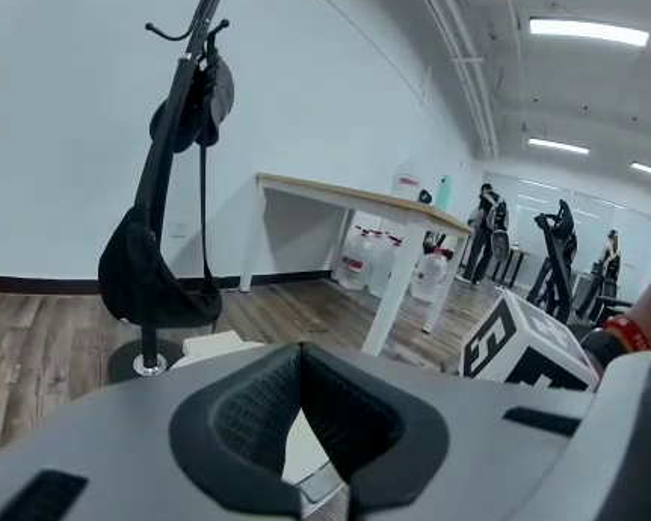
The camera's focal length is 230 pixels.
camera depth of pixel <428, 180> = 3.31 m
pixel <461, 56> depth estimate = 2.04 m
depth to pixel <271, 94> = 1.16 m
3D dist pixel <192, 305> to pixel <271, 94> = 1.31 m
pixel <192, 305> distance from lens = 0.50 m
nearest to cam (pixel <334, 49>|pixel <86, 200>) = Pixel <86, 200>
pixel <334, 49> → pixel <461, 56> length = 2.04 m
